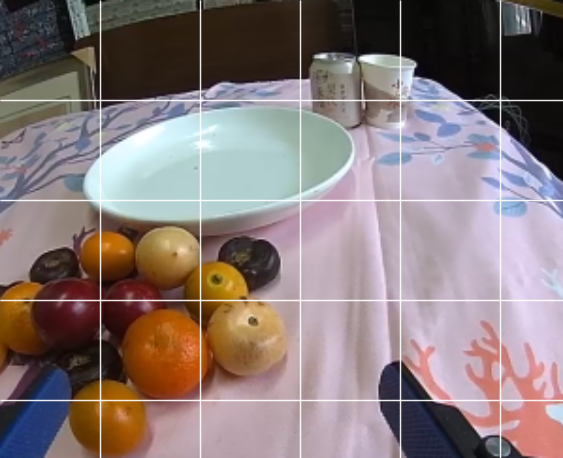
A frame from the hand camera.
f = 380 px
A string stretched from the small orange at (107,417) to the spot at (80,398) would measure 1.7 centimeters.
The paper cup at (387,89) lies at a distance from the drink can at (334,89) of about 6.4 centimeters.
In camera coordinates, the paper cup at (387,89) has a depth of 42.8 centimeters.
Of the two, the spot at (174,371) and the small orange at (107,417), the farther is the spot at (174,371).
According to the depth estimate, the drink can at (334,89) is 44.0 centimeters from the camera.
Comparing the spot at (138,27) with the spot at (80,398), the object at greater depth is the spot at (138,27).
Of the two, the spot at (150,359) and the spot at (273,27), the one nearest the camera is the spot at (150,359).
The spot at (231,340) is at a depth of 17.9 centimeters.
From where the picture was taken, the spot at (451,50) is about 102.4 centimeters away.
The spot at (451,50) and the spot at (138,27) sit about 100.3 centimeters from each other.
